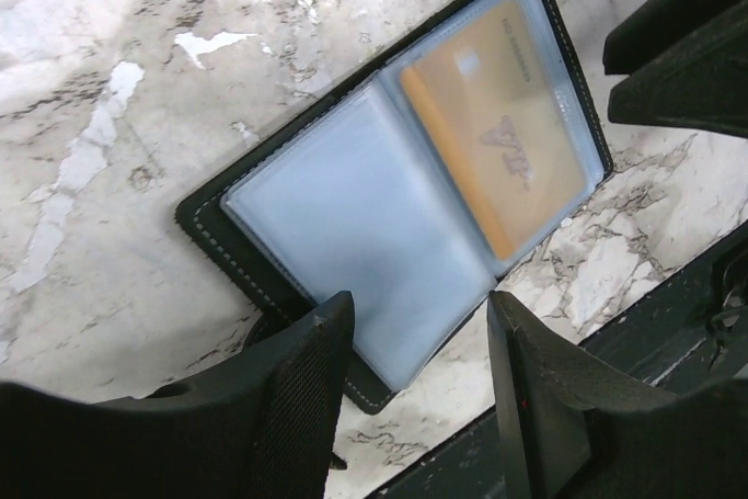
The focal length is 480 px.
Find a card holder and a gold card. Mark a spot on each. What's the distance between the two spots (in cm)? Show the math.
Card holder: at (405, 191), depth: about 16.5 cm
Gold card: at (475, 87), depth: about 16.9 cm
Difference across the image: about 4.5 cm
Depth difference = 16.9 - 16.5 = 0.4 cm
Straight-line distance = sqrt(difference across the image^2 + depth difference^2) = sqrt(4.5^2 + 0.4^2) = 4.5 cm
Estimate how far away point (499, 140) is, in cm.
18.2
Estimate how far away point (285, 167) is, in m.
0.14
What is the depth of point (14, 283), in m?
0.12
